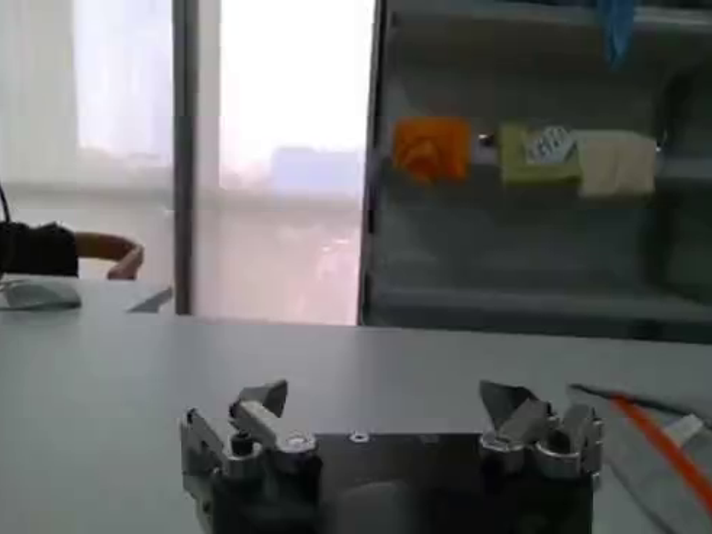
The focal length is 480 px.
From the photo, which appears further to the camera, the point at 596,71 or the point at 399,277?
the point at 596,71

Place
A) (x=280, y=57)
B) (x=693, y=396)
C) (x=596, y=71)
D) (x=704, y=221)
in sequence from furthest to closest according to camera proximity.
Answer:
(x=280, y=57)
(x=596, y=71)
(x=704, y=221)
(x=693, y=396)

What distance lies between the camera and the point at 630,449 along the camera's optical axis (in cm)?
38.4

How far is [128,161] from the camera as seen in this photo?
181.1cm

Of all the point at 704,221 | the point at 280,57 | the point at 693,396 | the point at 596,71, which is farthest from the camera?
the point at 280,57

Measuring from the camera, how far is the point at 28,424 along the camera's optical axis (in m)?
0.376

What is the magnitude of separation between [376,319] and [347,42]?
975 mm

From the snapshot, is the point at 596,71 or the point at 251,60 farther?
the point at 251,60

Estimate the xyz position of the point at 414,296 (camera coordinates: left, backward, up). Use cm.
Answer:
(-14.6, -120.9, -7.5)

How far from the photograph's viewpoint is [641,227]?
1.554 m

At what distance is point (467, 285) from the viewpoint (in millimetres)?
1294

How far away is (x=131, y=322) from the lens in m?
0.645

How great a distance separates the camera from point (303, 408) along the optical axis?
0.429 meters

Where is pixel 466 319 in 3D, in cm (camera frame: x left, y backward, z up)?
(-36.0, -156.6, -17.4)

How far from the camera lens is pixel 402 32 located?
4.337 feet

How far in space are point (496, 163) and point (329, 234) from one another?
0.765 metres

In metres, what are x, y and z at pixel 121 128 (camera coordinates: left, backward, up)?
(0.882, -1.792, 0.519)

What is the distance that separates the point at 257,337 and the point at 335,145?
1244 mm

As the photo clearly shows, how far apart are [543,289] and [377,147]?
23.41 inches

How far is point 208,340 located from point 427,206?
108.5 centimetres

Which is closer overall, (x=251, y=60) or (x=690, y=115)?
(x=690, y=115)

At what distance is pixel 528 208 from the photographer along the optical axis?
5.083ft
